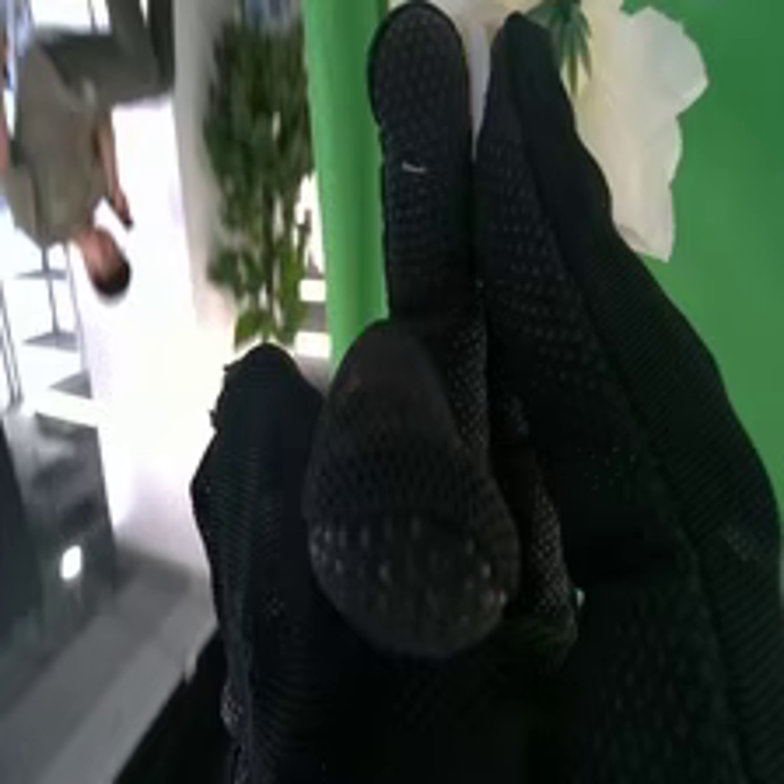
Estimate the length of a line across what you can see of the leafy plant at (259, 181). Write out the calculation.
True size ≈ 53.7 cm
Edges: (217, 184), (301, 180)
Apparent size = √((301 − 217)² + (184 − 180)²) = 84 px
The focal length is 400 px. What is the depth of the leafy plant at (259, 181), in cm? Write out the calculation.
Distance = focal length × true size ÷ apparent size = 400 × 53.7 ÷ 84 = 255.7 cm
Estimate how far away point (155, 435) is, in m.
2.766
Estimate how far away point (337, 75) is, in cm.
114.0
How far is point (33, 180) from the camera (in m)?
1.897
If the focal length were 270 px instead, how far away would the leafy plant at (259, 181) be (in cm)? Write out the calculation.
Distance = focal length × true size ÷ apparent size = 270 × 53.7 ÷ 84 = 172.6 cm
